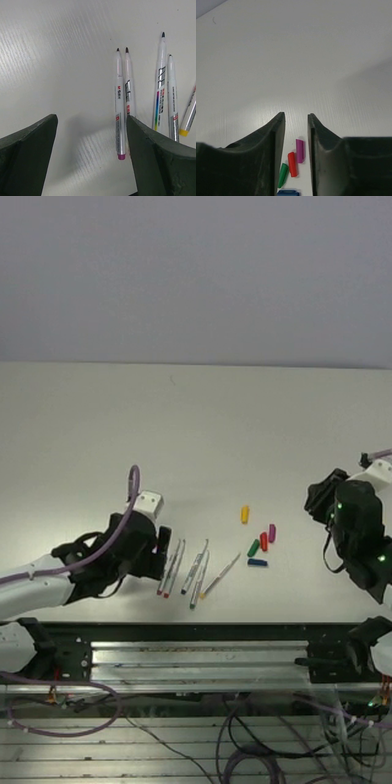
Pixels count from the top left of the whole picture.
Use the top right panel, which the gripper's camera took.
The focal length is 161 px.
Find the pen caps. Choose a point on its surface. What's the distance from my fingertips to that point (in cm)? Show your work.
Where the fingertips would meet: pixel (299, 115), depth ≈ 14.9 cm
Pen caps: pixel (292, 164), depth ≈ 28.5 cm
Forward = object depth - fingertip depth = 28.5 - 14.9 = 13.6 cm
Right of the fingertips ≈ -1.5 cm
Down from the fingertips ≈ 10.4 cm
Total distance = √(forward² + right² + down²) = √(13.6² + (-1.5)² + 10.4²) = 17.2 cm
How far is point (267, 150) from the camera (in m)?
0.084
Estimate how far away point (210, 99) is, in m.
0.421
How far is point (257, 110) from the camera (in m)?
0.355
